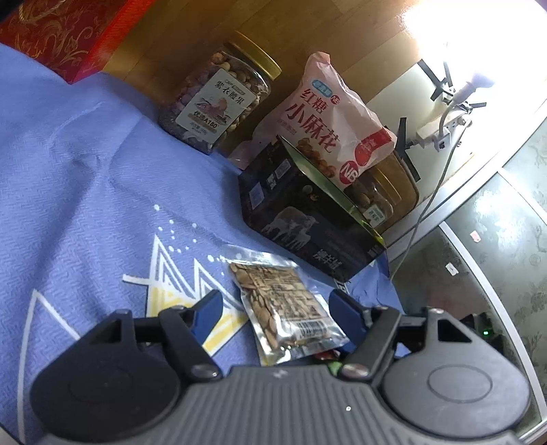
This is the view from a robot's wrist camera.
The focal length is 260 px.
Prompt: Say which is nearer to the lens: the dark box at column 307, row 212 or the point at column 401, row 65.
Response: The dark box at column 307, row 212.

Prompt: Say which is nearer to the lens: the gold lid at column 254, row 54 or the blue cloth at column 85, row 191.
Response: The blue cloth.

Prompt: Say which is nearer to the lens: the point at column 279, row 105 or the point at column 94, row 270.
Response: The point at column 94, row 270.

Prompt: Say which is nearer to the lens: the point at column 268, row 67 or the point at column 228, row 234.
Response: The point at column 228, row 234.

